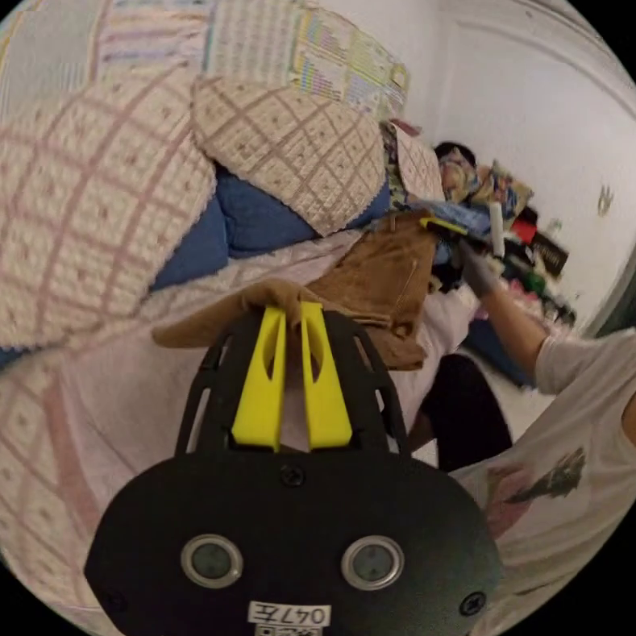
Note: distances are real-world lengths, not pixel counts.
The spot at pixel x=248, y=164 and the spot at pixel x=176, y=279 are 0.62 metres apart.
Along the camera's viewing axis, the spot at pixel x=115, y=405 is 0.47 metres out.
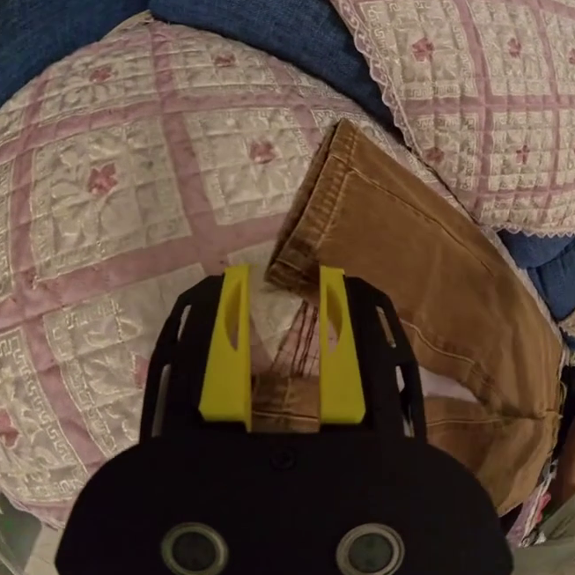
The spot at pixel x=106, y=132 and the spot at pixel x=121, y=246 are 0.18 metres apart.
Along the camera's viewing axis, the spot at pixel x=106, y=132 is 0.26 metres out.
